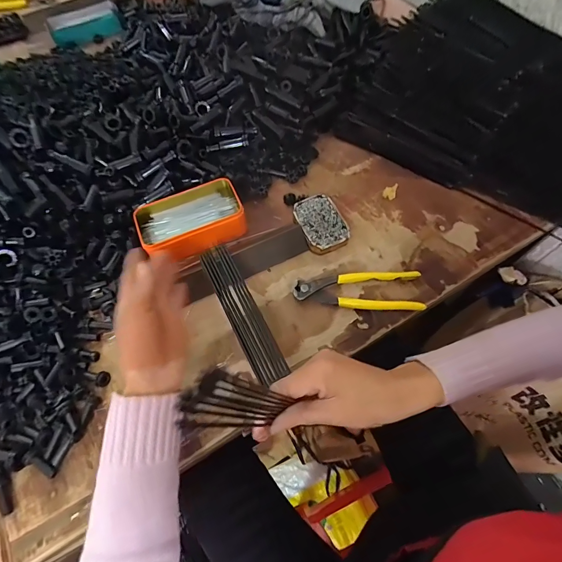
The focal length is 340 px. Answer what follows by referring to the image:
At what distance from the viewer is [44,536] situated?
341 mm

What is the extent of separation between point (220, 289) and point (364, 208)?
254 millimetres

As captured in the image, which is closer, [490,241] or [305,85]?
[490,241]

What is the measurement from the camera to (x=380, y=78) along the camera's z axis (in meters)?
0.557

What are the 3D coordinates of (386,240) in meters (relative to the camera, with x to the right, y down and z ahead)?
(0.151, -0.057, 0.477)

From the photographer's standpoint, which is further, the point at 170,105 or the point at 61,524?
the point at 170,105

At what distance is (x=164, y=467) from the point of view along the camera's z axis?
0.969ft

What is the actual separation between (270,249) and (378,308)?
0.165 m

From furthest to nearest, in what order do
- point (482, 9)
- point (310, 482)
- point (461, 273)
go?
point (310, 482) > point (482, 9) > point (461, 273)

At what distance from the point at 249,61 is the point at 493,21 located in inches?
14.69

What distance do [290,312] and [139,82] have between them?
1.724 feet

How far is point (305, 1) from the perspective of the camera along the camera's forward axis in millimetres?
587

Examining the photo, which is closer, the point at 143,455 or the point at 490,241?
the point at 143,455

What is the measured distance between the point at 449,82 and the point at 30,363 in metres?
0.688

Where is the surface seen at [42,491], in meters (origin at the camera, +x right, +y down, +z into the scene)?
(-0.255, 0.225, 0.359)

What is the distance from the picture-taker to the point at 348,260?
474 millimetres

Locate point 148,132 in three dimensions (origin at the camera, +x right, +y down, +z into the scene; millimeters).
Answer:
(-198, -221, 500)

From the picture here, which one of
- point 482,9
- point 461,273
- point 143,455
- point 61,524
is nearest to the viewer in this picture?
point 143,455

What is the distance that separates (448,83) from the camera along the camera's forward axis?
51.1 cm

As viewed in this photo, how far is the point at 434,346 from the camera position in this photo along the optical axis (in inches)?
28.75

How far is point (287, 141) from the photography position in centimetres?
53.3

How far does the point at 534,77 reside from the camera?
0.476 m

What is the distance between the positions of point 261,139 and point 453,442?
54.8 centimetres
